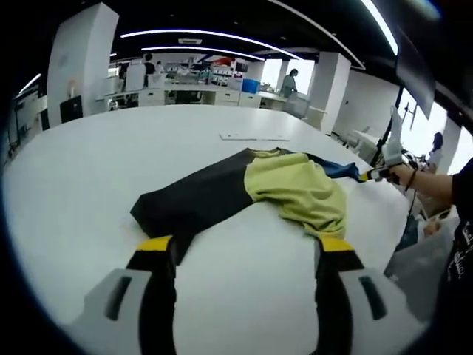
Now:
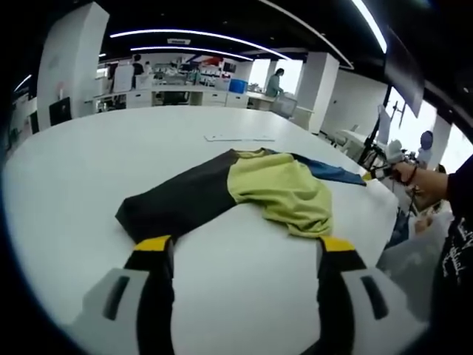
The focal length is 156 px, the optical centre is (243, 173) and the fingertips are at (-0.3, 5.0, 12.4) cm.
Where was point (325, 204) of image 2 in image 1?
[339, 204]
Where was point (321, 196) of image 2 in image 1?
[336, 196]
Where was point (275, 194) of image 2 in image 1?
[291, 193]
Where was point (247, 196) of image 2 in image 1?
[264, 195]
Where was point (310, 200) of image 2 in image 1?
[325, 200]
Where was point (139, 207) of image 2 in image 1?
[155, 203]
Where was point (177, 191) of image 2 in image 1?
[193, 189]
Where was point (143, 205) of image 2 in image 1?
[159, 202]
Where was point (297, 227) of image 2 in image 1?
[313, 226]
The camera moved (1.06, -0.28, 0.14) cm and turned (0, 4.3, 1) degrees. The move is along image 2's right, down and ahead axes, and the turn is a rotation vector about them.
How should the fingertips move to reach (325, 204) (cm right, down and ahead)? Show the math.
In image 1: (339, 204)
Lens distortion: too large to triangulate
Depth by eye ≈ 30.0 cm
Right of the camera ≈ 17.9 cm
Down from the camera ≈ 6.7 cm
Offset = (right, down, depth) - fingertips = (17.9, 6.7, 30.0) - (-0.3, 5.0, 12.4) = (18.2, 1.7, 17.6) cm
Between the fingers? no
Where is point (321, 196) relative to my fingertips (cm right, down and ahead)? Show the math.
In image 1: (336, 196)
Lens distortion: too large to triangulate
Depth by eye ≈ 31.9 cm
Right of the camera ≈ 17.9 cm
Down from the camera ≈ 5.2 cm
Offset = (right, down, depth) - fingertips = (17.9, 5.2, 31.9) - (-0.3, 5.0, 12.4) = (18.2, 0.2, 19.5) cm
Between the fingers? no
